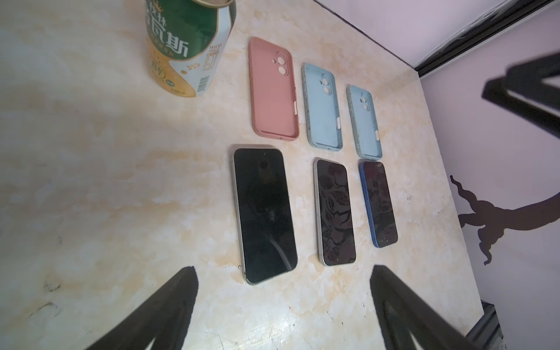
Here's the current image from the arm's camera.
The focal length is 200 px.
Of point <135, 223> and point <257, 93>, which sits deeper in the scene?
point <257, 93>

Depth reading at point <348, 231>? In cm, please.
30.9 cm

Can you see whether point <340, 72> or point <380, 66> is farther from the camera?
point <380, 66>

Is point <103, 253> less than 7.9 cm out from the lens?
no

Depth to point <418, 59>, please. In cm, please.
71.4 cm

